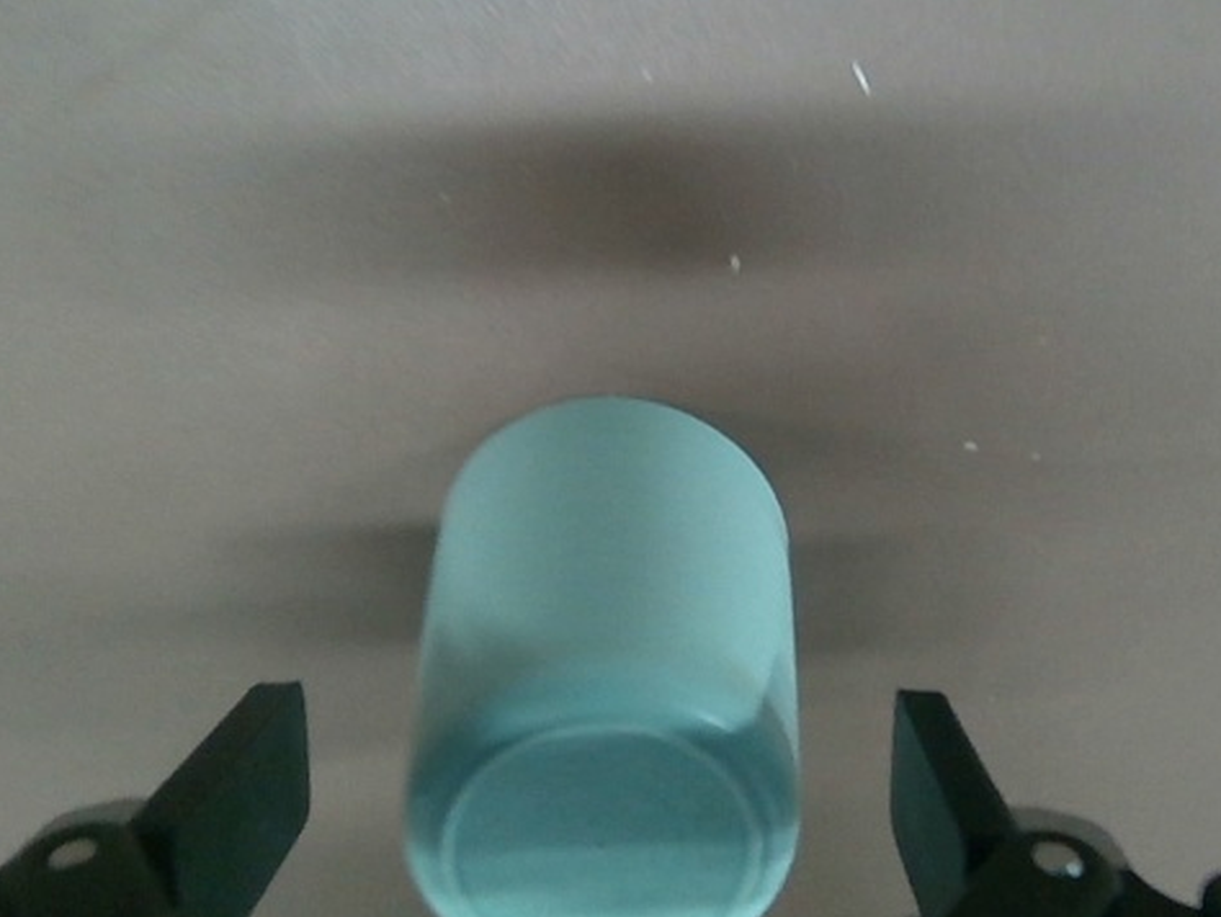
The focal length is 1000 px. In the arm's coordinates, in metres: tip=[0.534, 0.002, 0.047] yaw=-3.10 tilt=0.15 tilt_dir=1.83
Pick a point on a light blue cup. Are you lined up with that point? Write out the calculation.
Light blue cup: pixel (604, 804)
Going straight down, the gripper lands at: (610, 714)
Gap right in the image ≈ -0.001 m
Gap up in the image ≈ 0.008 m (measured parallel to the ground, though from here the point appears below the landing spot)
Image right, in the arm's axes = (cos(yaw), sin(yaw)) = (cos(-3.10), sin(-3.10)) = (-0.999, -0.042)
Image up, in the arm's axes = (-sin(yaw), cos(yaw)) = (0.042, -0.999)
Move = gap right × image right + gap up × image up = -0.001 × (-0.999, -0.042) + 0.008 × (0.042, -0.999) = (0.001, -0.008) m
New position = tip + move = (0.534, 0.002) + (0.001, -0.008) = (0.535, -0.006) m
Distance to move = √(0.001² + (-0.008)²) = 0.008 m
Lined up (within 0.02 m)? 0.008 < 0.02, so yes
